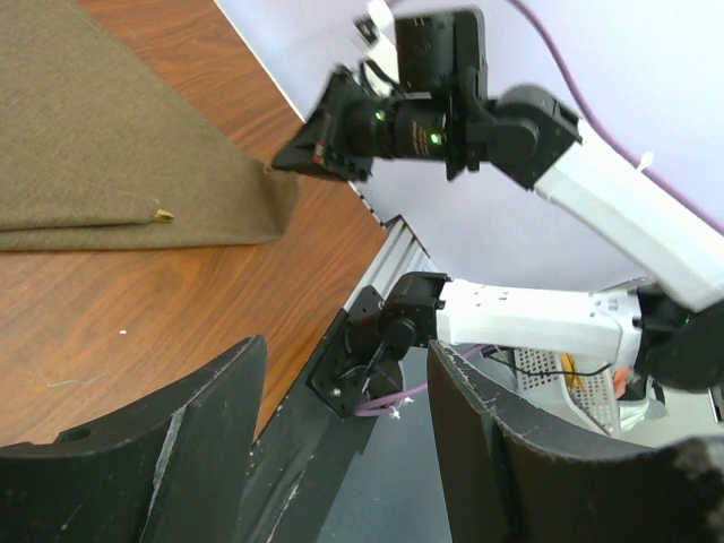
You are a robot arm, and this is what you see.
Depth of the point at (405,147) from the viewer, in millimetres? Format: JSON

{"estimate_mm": 387}

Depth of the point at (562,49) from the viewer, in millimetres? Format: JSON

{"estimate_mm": 574}

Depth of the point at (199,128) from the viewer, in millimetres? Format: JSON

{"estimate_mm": 524}

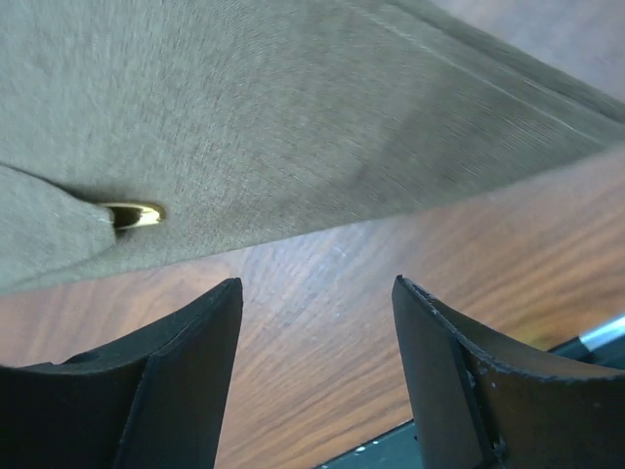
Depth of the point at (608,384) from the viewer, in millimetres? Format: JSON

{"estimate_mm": 43}

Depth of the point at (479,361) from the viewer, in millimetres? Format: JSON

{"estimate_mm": 70}

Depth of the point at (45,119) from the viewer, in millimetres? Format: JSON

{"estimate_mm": 220}

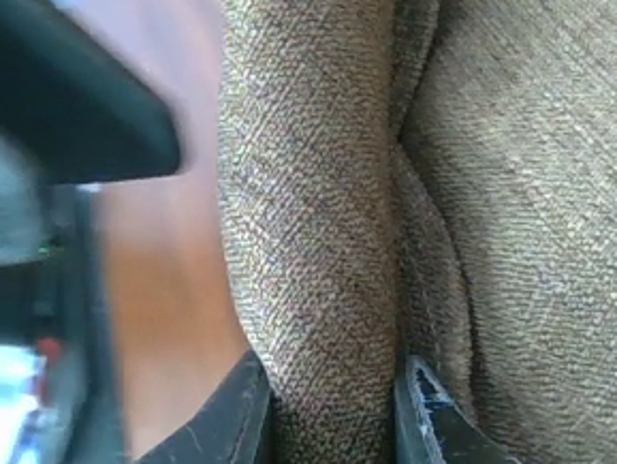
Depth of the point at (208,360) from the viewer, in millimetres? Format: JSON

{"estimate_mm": 266}

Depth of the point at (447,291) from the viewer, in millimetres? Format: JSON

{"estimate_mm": 149}

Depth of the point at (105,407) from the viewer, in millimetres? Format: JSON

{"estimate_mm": 358}

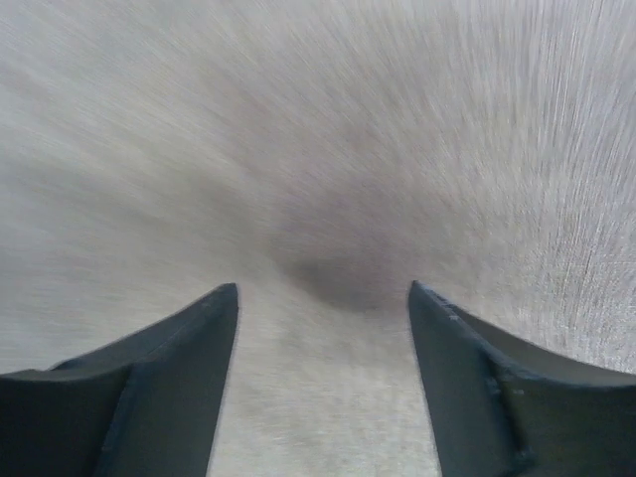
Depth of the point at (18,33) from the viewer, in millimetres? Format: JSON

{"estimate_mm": 159}

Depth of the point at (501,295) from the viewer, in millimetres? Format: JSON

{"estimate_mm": 179}

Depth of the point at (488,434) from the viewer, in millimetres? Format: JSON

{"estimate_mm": 78}

